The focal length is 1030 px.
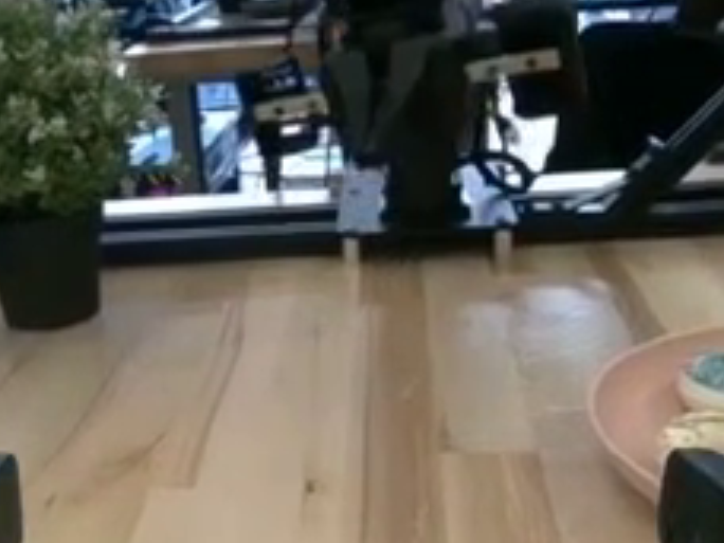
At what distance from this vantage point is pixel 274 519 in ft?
1.392

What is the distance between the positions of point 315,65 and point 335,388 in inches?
7.34

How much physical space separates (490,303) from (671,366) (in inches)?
6.28

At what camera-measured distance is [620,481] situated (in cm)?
44.3

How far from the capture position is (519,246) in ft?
2.466

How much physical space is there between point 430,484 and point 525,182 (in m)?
0.354

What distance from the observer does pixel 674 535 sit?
0.108 m

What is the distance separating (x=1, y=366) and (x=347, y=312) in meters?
0.213

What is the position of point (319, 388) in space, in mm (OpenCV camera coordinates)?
(-24, 62, 542)

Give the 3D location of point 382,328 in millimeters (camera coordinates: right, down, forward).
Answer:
(11, 34, 615)

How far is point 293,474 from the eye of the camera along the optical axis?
45.9cm

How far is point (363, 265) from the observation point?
73.3 cm

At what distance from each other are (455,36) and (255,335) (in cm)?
20.8

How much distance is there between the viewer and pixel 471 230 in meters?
0.739

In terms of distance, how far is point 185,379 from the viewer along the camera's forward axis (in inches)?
22.14

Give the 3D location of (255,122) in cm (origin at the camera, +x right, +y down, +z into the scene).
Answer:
(-6.3, -8.6, 59.9)

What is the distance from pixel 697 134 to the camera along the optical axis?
730mm

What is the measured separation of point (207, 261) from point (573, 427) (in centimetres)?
34.5
